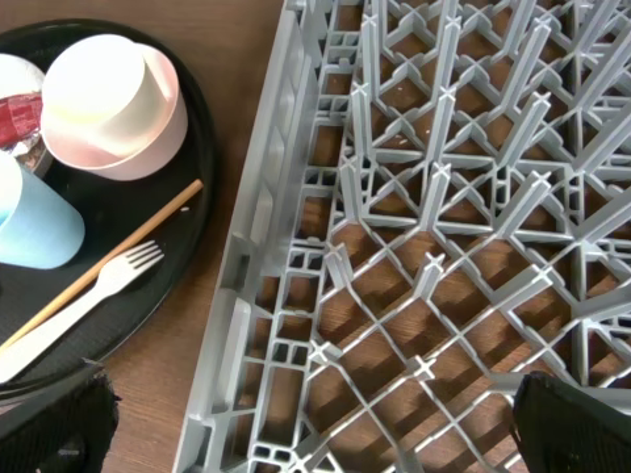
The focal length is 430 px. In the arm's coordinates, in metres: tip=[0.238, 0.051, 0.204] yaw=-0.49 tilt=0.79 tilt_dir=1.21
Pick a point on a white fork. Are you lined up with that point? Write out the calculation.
White fork: at (83, 310)
Going straight down, the gripper lands at: (355, 392)
Gap right in the picture ≈ -0.212 m
Gap up in the picture ≈ 0.058 m
Picture right, in the arm's axes = (cos(yaw), sin(yaw)) = (cos(-0.49), sin(-0.49)) = (0.882, -0.471)
Picture up, in the arm's axes = (-sin(yaw), cos(yaw)) = (0.471, 0.882)
Move = gap right × picture right + gap up × picture up = -0.212 × (0.882, -0.471) + 0.058 × (0.471, 0.882) = (-0.160, 0.151) m
Target = tip + move = (0.238, 0.051) + (-0.160, 0.151) = (0.078, 0.202) m
Length of the move = √((-0.160)² + 0.151²) = 0.220 m
Lined up (within 0.02 m)? 0.220 ≥ 0.02, so no
